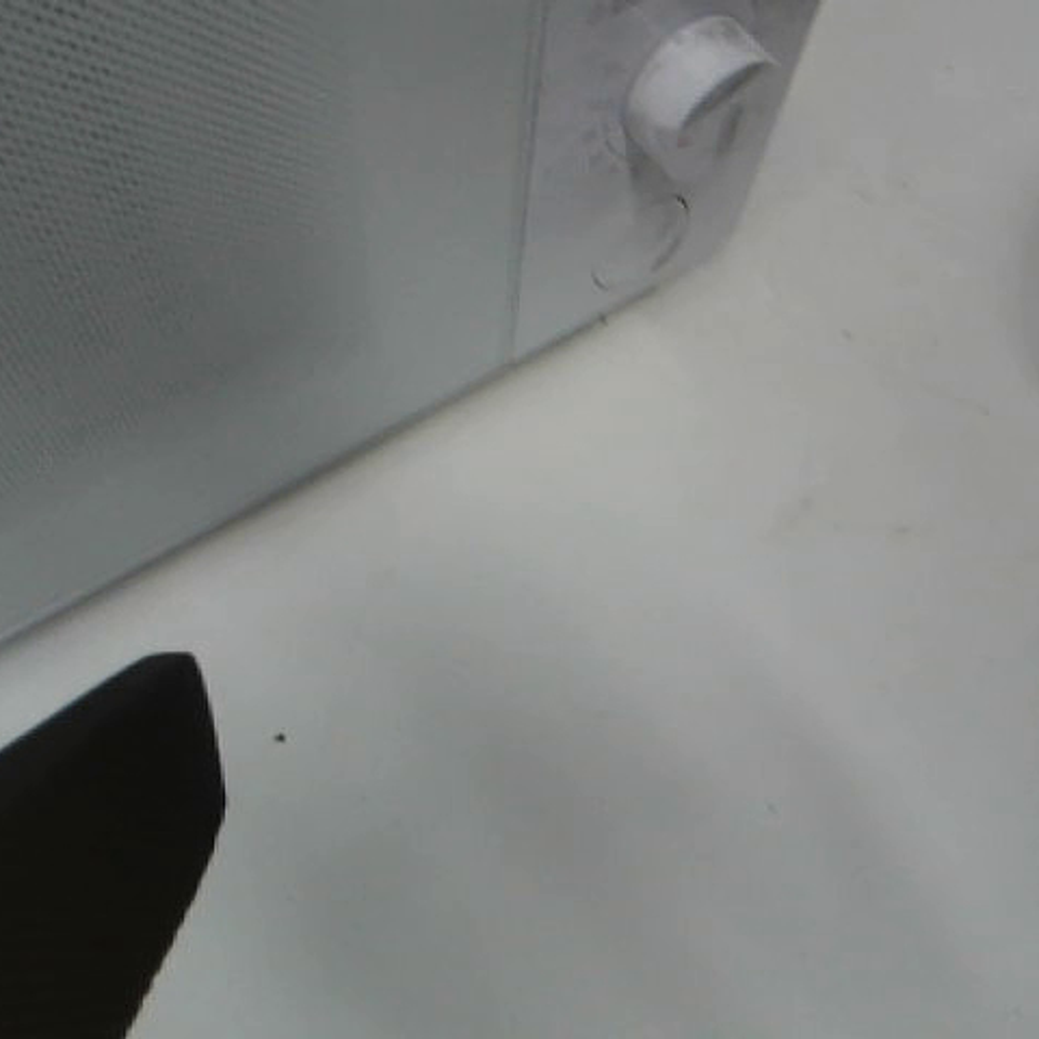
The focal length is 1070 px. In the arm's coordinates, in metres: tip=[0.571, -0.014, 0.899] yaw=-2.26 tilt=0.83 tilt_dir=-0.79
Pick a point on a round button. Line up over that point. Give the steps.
Round button: at (693, 91)
Where the gripper would land: (546, 893)
Offset right in the image ≈ 0.020 m
Offset up in the image ≈ 0.172 m
Image right, in the arm's axes = (cos(yaw), sin(yaw)) = (cos(-2.26), sin(-2.26)) = (-0.636, -0.772)
Image up, in the arm's axes = (-sin(yaw), cos(yaw)) = (0.772, -0.636)
Move = offset right × image right + offset up × image up = 0.020 × (-0.636, -0.772) + 0.172 × (0.772, -0.636) = (0.120, -0.125) m
Target = tip + move = (0.571, -0.014) + (0.120, -0.125) = (0.691, -0.139) m
Distance to move = √(0.120² + (-0.125)²) = 0.173 m
Already lined up (within 0.02 m)? 0.173 ≥ 0.02, so no
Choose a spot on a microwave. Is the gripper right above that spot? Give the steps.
Microwave: at (256, 228)
Where the gripper would land: (546, 893)
Offset right in the image ≈ -0.071 m
Offset up in the image ≈ 0.114 m
Image right, in the arm's axes = (cos(yaw), sin(yaw)) = (cos(-2.26), sin(-2.26)) = (-0.636, -0.772)
Image up, in the arm's axes = (-sin(yaw), cos(yaw)) = (0.772, -0.636)
Move = offset right × image right + offset up × image up = -0.071 × (-0.636, -0.772) + 0.114 × (0.772, -0.636) = (0.133, -0.018) m
Target = tip + move = (0.571, -0.014) + (0.133, -0.018) = (0.704, -0.032) m
Distance to move = √(0.133² + (-0.018)²) = 0.134 m
Lined up (within 0.02 m)? 0.134 ≥ 0.02, so no
